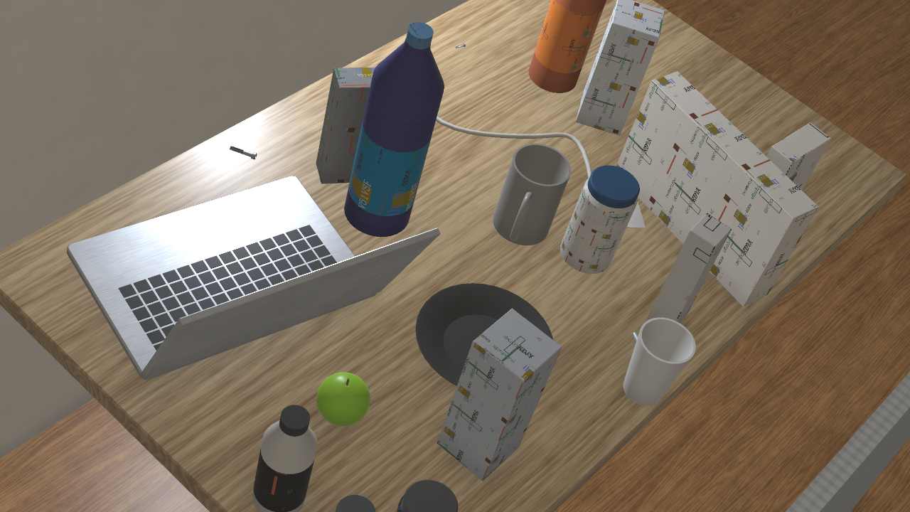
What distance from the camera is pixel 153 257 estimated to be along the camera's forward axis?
1.668 meters

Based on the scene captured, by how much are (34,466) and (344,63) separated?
0.820 metres

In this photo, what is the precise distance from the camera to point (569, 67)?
6.638ft

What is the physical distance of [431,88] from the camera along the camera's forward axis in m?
1.621

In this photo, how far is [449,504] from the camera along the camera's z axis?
141.7cm

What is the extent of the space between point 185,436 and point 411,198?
43.8 cm

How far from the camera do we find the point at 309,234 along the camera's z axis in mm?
1745

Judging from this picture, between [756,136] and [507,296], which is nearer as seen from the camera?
[507,296]

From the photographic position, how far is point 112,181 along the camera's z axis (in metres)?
1.945

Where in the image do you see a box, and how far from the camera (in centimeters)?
(690, 269), 169.5 centimeters

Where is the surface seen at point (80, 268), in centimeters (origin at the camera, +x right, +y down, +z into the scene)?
(-44.8, 1.5, 163.3)

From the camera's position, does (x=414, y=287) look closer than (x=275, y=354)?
No

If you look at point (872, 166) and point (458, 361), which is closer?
point (458, 361)

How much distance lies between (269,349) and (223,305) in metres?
0.226

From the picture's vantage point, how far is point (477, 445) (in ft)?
5.035

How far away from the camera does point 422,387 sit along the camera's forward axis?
1.636 metres

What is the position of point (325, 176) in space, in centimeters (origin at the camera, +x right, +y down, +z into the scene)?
(-17.3, -10.7, 181.6)

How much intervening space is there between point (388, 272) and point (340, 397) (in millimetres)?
170
